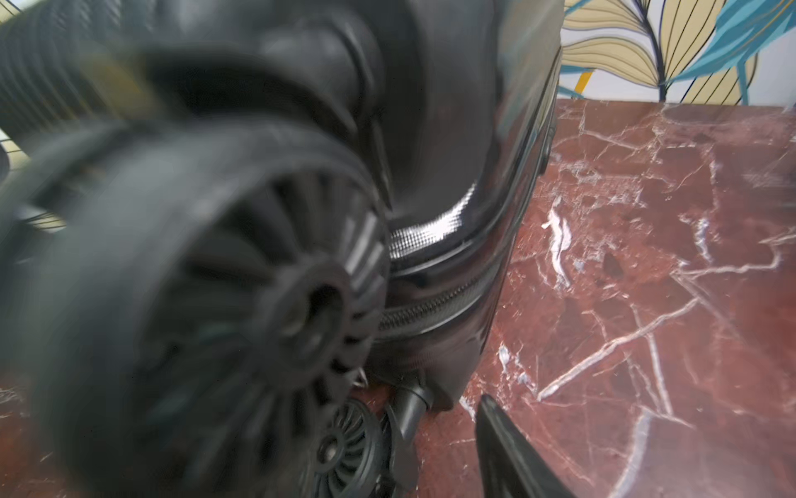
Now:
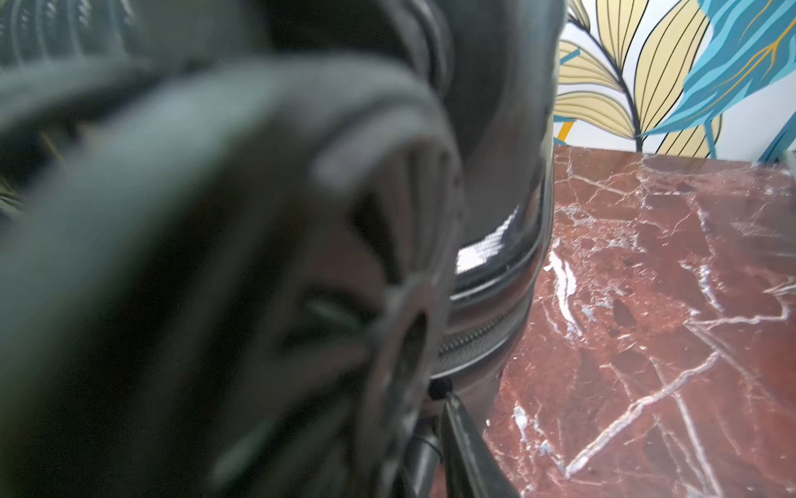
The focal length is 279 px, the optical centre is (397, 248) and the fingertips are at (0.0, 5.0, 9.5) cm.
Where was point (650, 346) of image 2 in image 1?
[633, 294]
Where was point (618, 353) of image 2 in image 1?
[601, 301]
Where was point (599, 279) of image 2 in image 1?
[594, 234]
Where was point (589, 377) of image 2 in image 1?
[571, 321]
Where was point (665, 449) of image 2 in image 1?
[629, 379]
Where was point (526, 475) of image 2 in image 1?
[503, 398]
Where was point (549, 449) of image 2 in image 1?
[526, 379]
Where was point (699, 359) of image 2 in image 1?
[678, 305]
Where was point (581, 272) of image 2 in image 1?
[577, 228]
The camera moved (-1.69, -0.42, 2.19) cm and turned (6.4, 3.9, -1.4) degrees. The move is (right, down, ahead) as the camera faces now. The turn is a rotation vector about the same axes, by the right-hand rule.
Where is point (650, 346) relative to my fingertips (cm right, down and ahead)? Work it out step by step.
In image 1: (633, 294)
Lens distortion: small
With the camera's turn undone = (633, 294) rotated by (-6.4, -3.9, 1.4) degrees = (606, 329)
Parallax in x = 606 - 650 = -44 px
Pixels from centre = 606 - 397 = 209 px
Depth = (focal length × move right - pixels from centre × move ahead) / parallax = (279 × (-1.69) - 209 × 2.19) / (-44) = (-471.51 - 457.71) / (-44) = -929.22 / (-44) = 21.1 cm
Right of the camera ≈ 19.3 cm
Down from the camera ≈ 7.0 cm
From the fingertips = (right, down, depth) - fingertips = (19.3, 7.0, 21.1) - (0.0, 5.0, 9.5) = (19.3, 2.0, 11.6) cm
If I closed now, would that point be between the fingertips? no
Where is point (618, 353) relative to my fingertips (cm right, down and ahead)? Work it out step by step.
In image 1: (601, 301)
Lens distortion: small
With the camera's turn undone = (601, 301) rotated by (-6.4, -3.9, 1.4) degrees = (577, 336)
Parallax in x = 577 - 618 = -41 px
Pixels from centre = 577 - 397 = 180 px
Depth = (focal length × move right - pixels from centre × move ahead) / parallax = (279 × (-1.69) - 180 × 2.19) / (-41) = (-471.51 - 394.2) / (-41) = -865.71 / (-41) = 21.1 cm
Right of the camera ≈ 16.8 cm
Down from the camera ≈ 7.5 cm
From the fingertips = (right, down, depth) - fingertips = (16.8, 7.5, 21.1) - (0.0, 5.0, 9.5) = (16.8, 2.5, 11.6) cm
If I closed now, would that point be between the fingertips? no
